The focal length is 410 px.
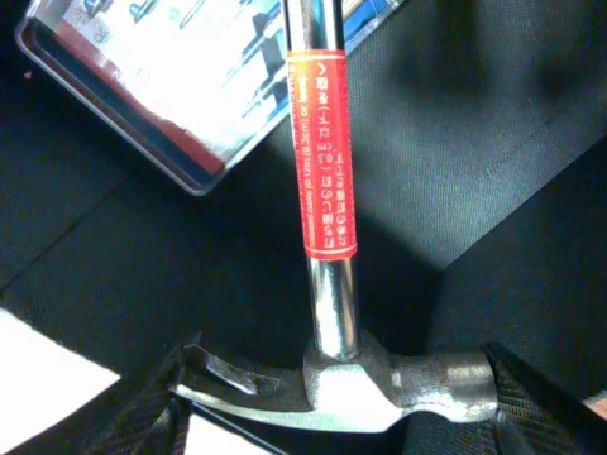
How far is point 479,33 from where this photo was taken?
4.76 inches

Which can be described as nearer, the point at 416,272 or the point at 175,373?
the point at 175,373

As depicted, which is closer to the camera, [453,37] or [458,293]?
[453,37]

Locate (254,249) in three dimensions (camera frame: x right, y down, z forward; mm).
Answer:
(-18, 8, 158)

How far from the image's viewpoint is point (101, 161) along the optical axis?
0.450 feet

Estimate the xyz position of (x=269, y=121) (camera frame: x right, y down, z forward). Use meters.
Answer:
(-0.010, -0.034, 0.132)

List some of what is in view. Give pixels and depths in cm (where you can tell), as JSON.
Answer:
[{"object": "hammer", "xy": [331, 291], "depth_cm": 7.9}, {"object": "clear-lidded screwdriver case", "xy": [168, 87]}]

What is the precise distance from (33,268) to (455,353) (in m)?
0.100

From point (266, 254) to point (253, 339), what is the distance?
40 millimetres

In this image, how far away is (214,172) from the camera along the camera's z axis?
142 mm

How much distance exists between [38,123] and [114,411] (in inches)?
3.90

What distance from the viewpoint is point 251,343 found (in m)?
0.128

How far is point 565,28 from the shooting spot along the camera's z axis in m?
0.117

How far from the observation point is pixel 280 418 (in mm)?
87

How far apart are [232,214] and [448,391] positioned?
103mm

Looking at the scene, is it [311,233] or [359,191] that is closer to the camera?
[311,233]

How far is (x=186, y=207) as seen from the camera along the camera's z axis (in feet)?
0.490

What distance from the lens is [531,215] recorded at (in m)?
0.139
